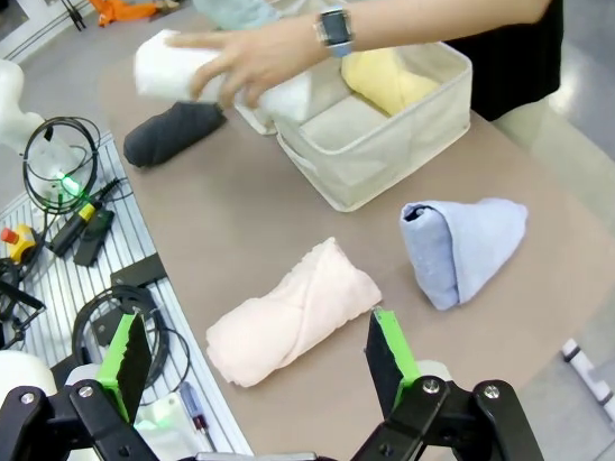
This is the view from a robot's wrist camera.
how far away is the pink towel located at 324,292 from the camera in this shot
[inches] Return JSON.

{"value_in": 18.7}

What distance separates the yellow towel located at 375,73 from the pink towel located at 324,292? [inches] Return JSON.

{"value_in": 15.1}

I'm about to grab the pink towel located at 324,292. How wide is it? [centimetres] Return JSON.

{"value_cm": 8.6}

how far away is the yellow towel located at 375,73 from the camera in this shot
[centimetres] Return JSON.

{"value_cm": 64.5}

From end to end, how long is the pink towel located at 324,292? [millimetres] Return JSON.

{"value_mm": 207}

